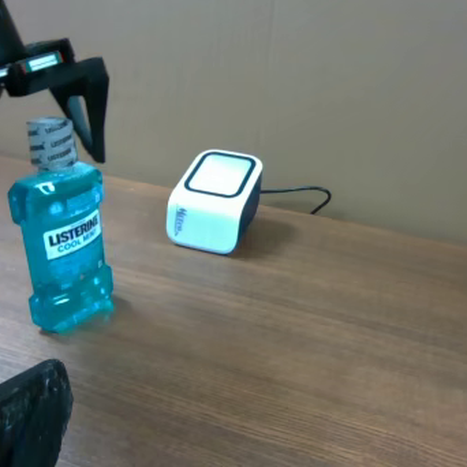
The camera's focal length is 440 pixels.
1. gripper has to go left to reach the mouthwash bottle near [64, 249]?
Yes
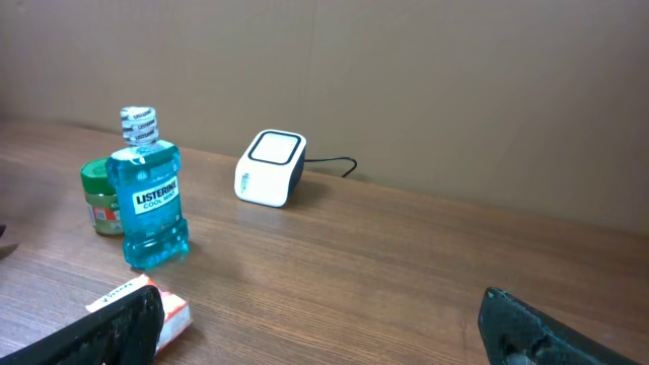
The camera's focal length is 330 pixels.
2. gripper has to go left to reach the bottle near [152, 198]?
Yes
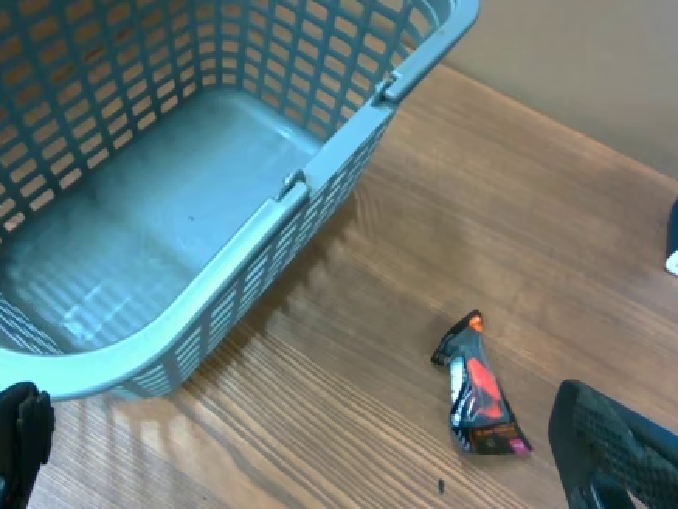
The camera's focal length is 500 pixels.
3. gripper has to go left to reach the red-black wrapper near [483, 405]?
No
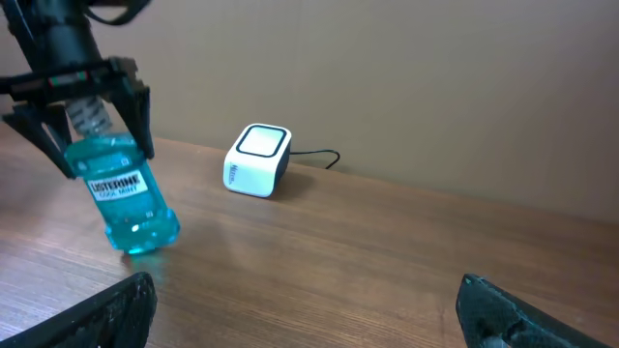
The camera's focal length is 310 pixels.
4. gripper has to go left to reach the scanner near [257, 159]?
Yes
